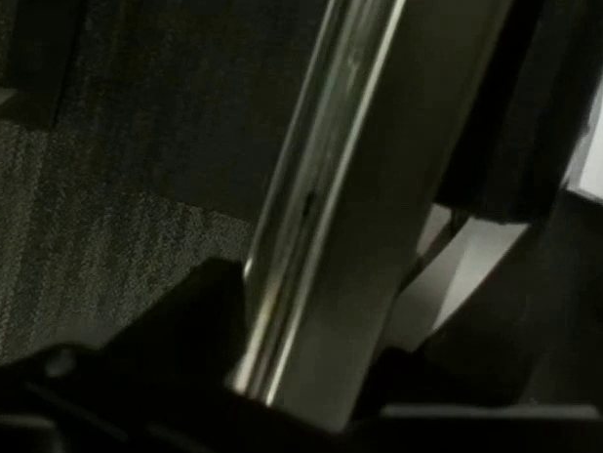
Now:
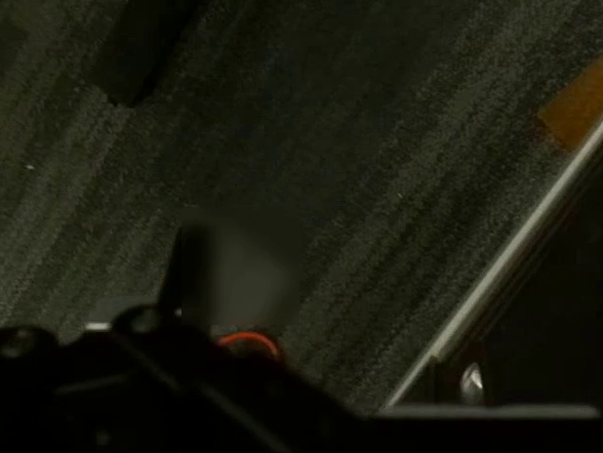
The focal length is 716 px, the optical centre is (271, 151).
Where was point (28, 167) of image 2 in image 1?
out of view
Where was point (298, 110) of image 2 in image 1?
[209, 76]
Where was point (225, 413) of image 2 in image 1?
on the gripper
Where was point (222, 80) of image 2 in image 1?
[128, 71]
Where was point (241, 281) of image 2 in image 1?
[209, 244]
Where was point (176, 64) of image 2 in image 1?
[76, 70]
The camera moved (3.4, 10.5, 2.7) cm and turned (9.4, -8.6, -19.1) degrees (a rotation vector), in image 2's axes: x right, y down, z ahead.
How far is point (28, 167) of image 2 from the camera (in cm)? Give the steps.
Same point in image 1: out of view, so can't triangulate
Estimated depth ≈ 97.7 cm
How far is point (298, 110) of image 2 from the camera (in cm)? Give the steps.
Same point in image 1: (209, 76)
Lens distortion: small
With the camera's turn undone = (209, 76) rotated by (-9.4, 8.6, 19.1) degrees = (323, 194)
Shift in y = 194 - 110 = 84 px
Pixels from centre = 194 - 151 = 43 px
Depth = (focal length · move down - pixels from centre · move ahead) / shift = (716 · 10.5 - 43 · 2.7) / 84 = (7518 - 116.1) / 84 = 7401.9 / 84 = 88.1 cm
